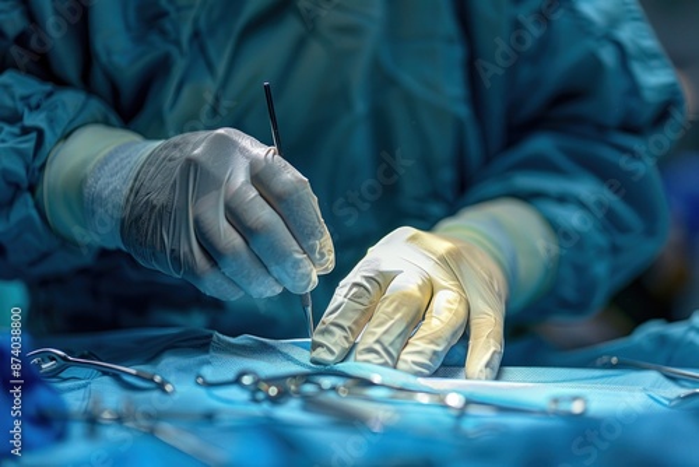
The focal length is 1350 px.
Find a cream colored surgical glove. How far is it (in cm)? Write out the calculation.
Location: (439, 291)
Edge pixels: (311, 355), (551, 235)
Apparent span = √((551 − 311)² + (355 − 235)²) = 268 px
Physical span ≈ 17.7 cm
Distance from the camera = focal length × physical span / apparent span = 1350 × 17.7 / 268 = 89.2 cm
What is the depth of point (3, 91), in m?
0.938
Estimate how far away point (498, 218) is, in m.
1.064
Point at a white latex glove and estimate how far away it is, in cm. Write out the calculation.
Location: (193, 207)
Edge pixels: (48, 168), (330, 246)
Apparent span = √((330 − 48)² + (246 − 168)²) = 293 px
Physical span ≈ 18.3 cm
Distance from the camera = focal length × physical span / apparent span = 1350 × 18.3 / 293 = 84.3 cm
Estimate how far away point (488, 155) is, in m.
1.155
